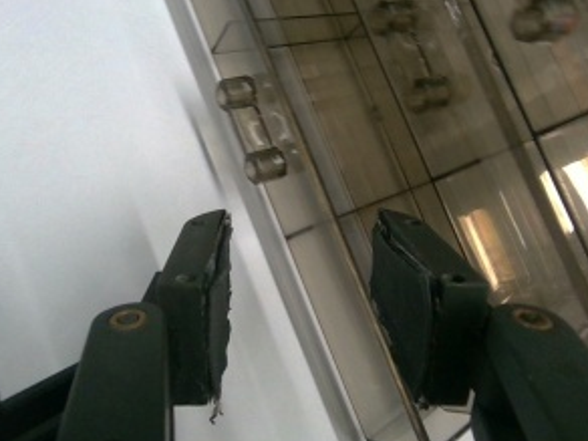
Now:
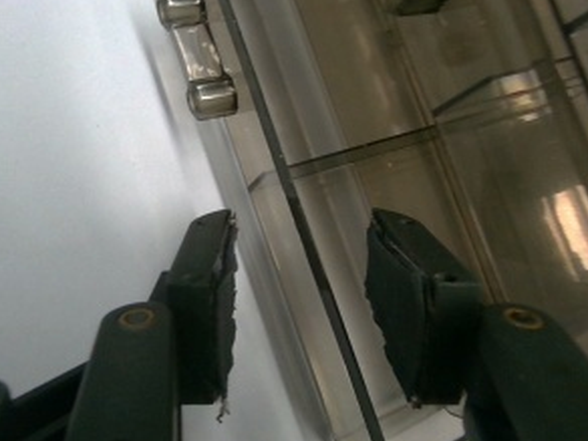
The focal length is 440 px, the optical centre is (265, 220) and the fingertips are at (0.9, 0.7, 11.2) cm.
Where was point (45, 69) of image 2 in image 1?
[111, 138]
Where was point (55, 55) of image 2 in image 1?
[118, 126]
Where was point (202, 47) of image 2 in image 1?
[254, 125]
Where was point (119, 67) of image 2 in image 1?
[172, 136]
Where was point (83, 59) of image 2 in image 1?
[142, 129]
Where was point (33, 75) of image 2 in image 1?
[101, 143]
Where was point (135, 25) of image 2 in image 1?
[183, 101]
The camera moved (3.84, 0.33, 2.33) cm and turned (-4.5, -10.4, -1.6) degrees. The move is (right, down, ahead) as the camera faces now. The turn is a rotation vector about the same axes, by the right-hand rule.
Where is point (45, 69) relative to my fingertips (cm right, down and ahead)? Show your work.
In image 1: (111, 138)
Lens distortion: small
Corrected for the turn = (111, 138) rotated by (4.5, 10.4, 1.6) degrees = (197, 103)
Parallax in x = 197 - 45 = 152 px
Pixels from centre = 197 - 265 = -68 px
Depth = (focal length × move right - pixels from centre × move ahead) / parallax = (440 × 3.84 - (-68) × 2.33) / 152 = (1689.6 - (-158.44)) / 152 = 1848.04 / 152 = 12.2 cm
Right of the camera = (x - centre x) × depth / focal length = (45 - 265) × 12.2 / 440 = -6.1 cm
Down from the camera = (y - centre y) × depth / focal length = (69 - 220) × 12.2 / 440 = -4.2 cm
From the fingertips = (right, down, depth) - fingertips = (-6.1, -4.2, 12.2) - (0.9, 0.7, 11.2) = (-7.0, -4.9, 1.0) cm
Would the fingertips close on that exact spot? no
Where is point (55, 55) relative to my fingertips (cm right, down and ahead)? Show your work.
In image 1: (118, 126)
Lens distortion: small
Corrected for the turn = (118, 126) rotated by (4.5, 10.4, 1.6) degrees = (204, 91)
Parallax in x = 204 - 55 = 149 px
Pixels from centre = 204 - 265 = -61 px
Depth = (focal length × move right - pixels from centre × move ahead) / parallax = (440 × 3.84 - (-61) × 2.33) / 149 = (1689.6 - (-142.13)) / 149 = 1831.73 / 149 = 12.3 cm
Right of the camera = (x - centre x) × depth / focal length = (55 - 265) × 12.3 / 440 = -5.9 cm
Down from the camera = (y - centre y) × depth / focal length = (55 - 220) × 12.3 / 440 = -4.6 cm
From the fingertips = (right, down, depth) - fingertips = (-5.9, -4.6, 12.3) - (0.9, 0.7, 11.2) = (-6.8, -5.3, 1.1) cm
Would the fingertips close on that exact spot? no
